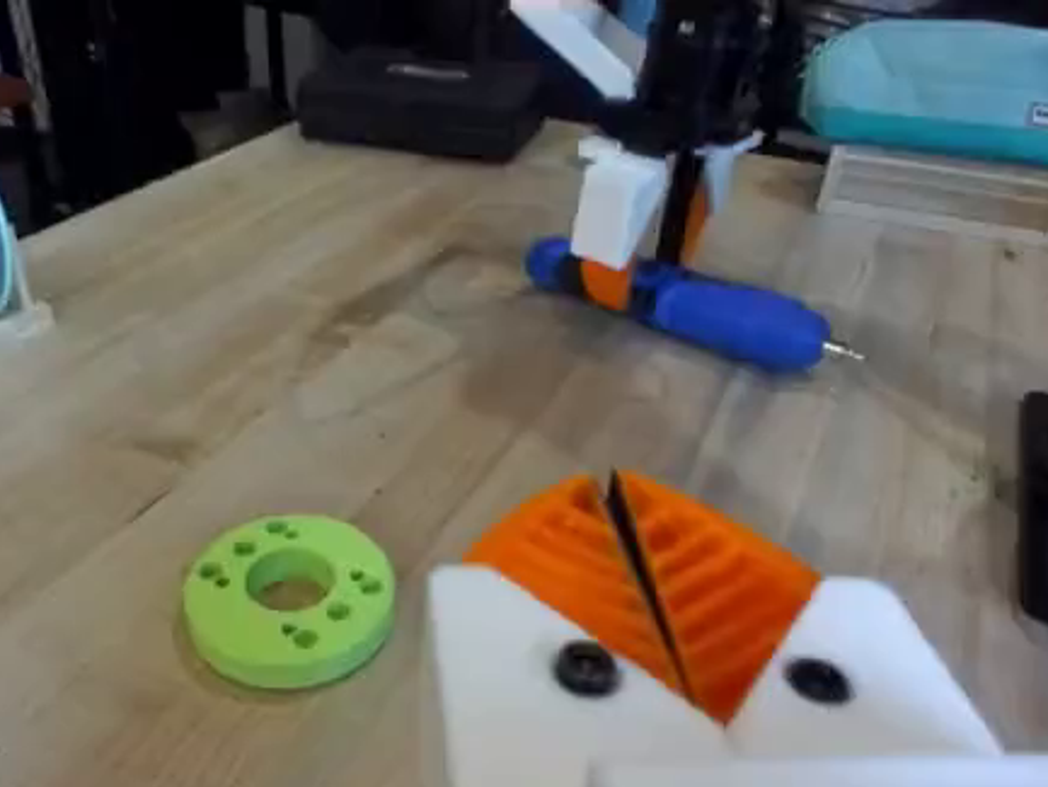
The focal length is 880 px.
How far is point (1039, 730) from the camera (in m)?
0.34
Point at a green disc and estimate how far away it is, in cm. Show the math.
Location: (289, 584)
Edge pixels: (185, 602), (393, 602)
Size in the image = 393 - 185 = 208 px
Real size ~ 8.6 cm
Depth = focal length * real size / size in the image = 880 * 8.6 / 208 = 36.4 cm
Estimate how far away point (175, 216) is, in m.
0.74
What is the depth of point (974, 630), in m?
0.38
